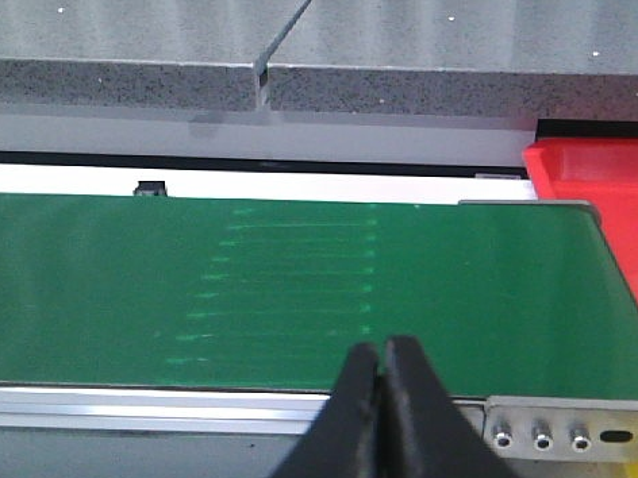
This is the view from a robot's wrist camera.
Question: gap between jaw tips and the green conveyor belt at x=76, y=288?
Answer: 9.4 inches

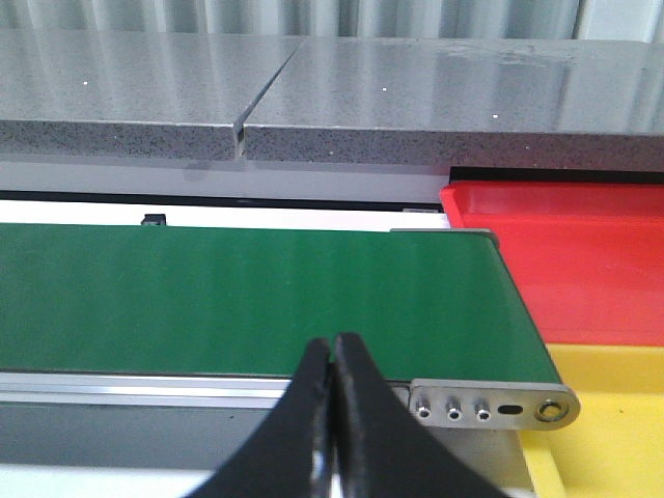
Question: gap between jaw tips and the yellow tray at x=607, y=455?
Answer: 9.9 inches

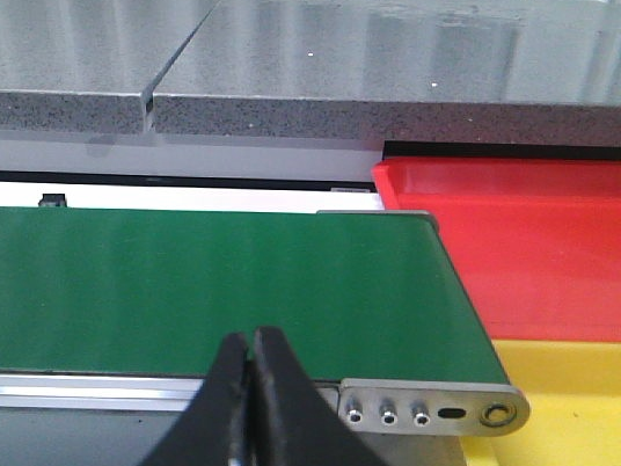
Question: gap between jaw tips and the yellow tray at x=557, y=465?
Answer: 9.8 inches

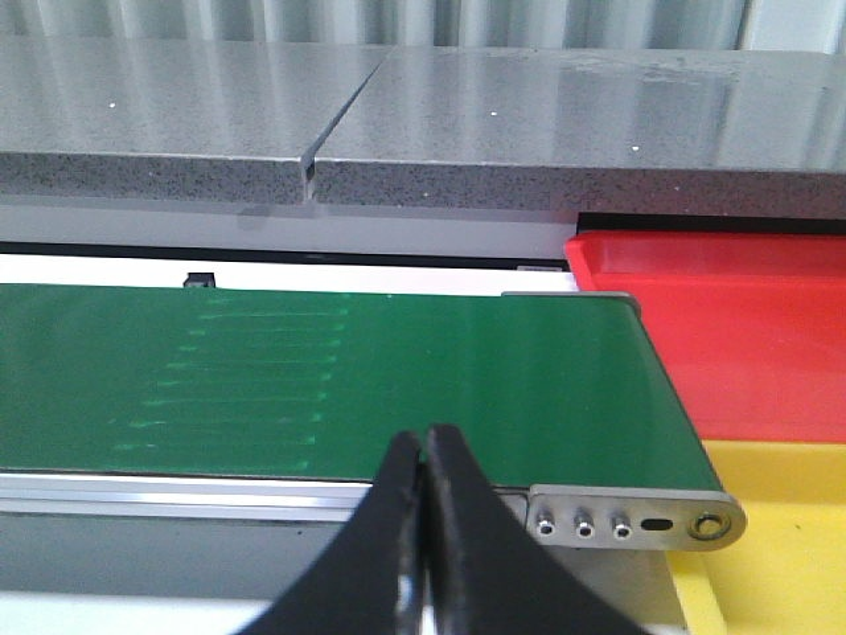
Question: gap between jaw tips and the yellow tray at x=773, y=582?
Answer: 9.8 inches

